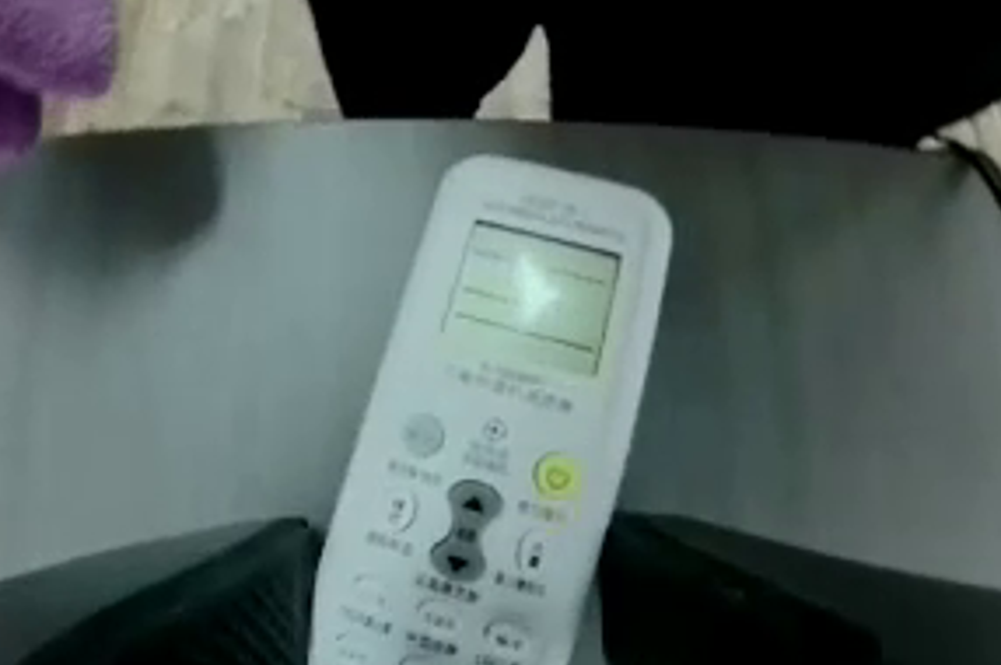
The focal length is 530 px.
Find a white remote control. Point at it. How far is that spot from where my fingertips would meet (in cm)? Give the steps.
Where the fingertips would meet: pixel (483, 511), depth ~ 11.0 cm
White remote control: pixel (498, 421), depth ~ 9.5 cm
Ahead = object depth - fingertip depth = 9.5 - 11.0 = -1.5 cm
Right of the fingertips ~ 0.1 cm
Down from the fingertips ~ -2.5 cm
Total distance = sqrt(ahead**2 + right**2 + down**2) = sqrt((-1.5)**2 + 0.1**2 + (-2.5)**2) = 2.9 cm
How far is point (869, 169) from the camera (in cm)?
14.2
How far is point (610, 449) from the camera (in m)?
0.093
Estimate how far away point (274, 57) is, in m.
0.951
